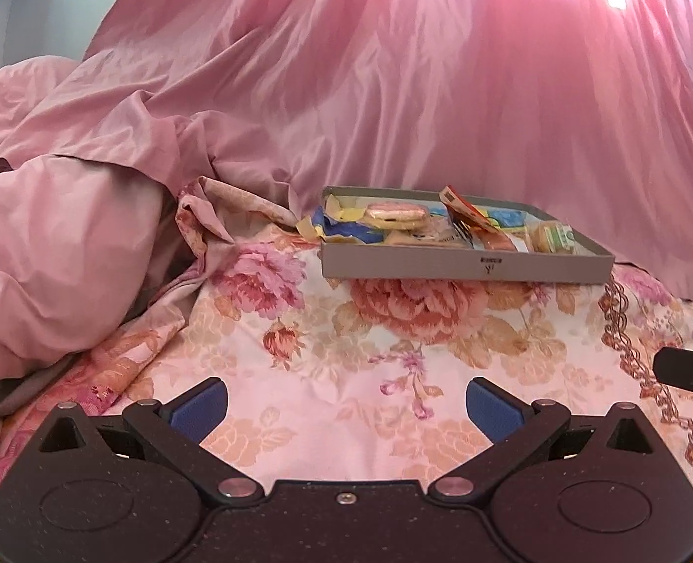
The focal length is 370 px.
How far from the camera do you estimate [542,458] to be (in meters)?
0.072

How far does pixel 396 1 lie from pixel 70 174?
596mm

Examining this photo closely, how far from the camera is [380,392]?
302 millimetres

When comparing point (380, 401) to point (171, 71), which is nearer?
point (380, 401)

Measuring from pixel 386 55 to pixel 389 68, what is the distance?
3.3 cm

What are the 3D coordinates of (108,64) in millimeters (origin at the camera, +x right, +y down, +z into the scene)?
(-508, -468, 567)

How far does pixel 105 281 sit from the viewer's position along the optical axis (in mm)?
310

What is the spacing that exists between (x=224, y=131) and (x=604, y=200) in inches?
27.67

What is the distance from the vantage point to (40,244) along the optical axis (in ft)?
0.809

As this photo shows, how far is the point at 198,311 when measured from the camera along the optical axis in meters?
0.376

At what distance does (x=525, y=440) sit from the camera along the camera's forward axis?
0.239ft

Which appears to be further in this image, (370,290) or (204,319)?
(370,290)

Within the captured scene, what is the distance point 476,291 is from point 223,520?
0.376 metres

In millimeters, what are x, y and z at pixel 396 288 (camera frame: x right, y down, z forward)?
(53, 8, 395)

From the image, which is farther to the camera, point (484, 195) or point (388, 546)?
point (484, 195)

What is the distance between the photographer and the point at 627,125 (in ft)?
1.765

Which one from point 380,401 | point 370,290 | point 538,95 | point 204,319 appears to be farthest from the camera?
point 538,95

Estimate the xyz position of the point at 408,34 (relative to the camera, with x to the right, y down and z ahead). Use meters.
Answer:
(0.104, -0.423, 0.524)

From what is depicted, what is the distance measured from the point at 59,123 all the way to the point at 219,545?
24.66 inches

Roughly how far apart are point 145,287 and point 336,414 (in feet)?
0.894

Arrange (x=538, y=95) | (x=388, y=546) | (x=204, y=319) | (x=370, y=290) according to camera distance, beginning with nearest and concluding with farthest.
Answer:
(x=388, y=546), (x=204, y=319), (x=370, y=290), (x=538, y=95)

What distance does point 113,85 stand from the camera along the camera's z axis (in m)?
0.511

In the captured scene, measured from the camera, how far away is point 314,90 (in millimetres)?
615
